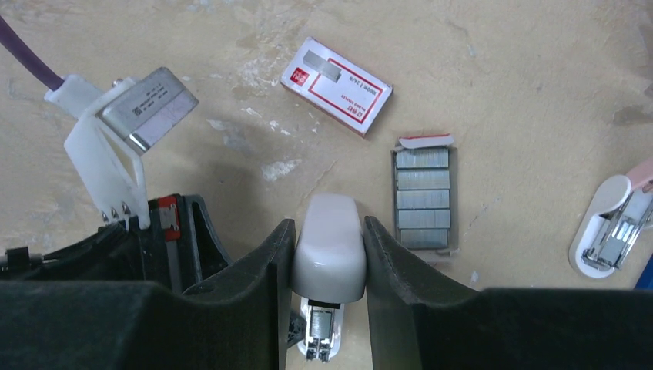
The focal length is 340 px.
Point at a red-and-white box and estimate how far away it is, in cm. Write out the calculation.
Position in the image: (347, 92)
Opposite edges: (294, 58), (378, 112)
Apparent size = sqrt((378 - 294)^2 + (112 - 58)^2) = 100 px
Real size ≈ 6.8 cm
Distance from the camera = focal length * real size / apparent size = 340 * 6.8 / 100 = 23.1 cm
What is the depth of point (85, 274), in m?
0.13
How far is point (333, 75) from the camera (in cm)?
22.2
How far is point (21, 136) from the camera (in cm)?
25.3
